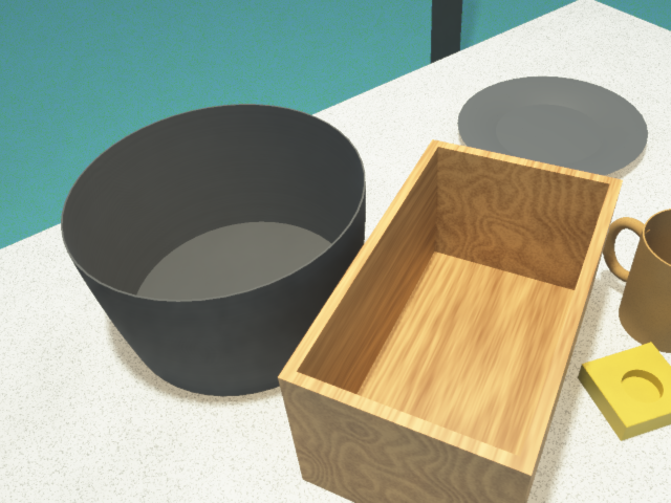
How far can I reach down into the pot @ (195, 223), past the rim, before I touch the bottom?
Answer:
~13.2 cm
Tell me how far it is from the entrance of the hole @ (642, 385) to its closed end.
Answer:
~1.0 cm
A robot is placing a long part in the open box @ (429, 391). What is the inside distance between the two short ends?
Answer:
~24.2 cm
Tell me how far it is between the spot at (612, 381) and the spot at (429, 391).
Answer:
~13.8 cm
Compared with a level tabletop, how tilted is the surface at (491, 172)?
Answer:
~90°
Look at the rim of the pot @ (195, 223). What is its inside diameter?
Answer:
~23.6 cm
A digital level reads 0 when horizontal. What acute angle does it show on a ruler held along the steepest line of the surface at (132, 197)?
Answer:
~85°
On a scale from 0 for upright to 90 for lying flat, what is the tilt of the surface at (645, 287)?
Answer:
~1°
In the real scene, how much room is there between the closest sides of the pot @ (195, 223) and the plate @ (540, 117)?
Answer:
~18.6 cm
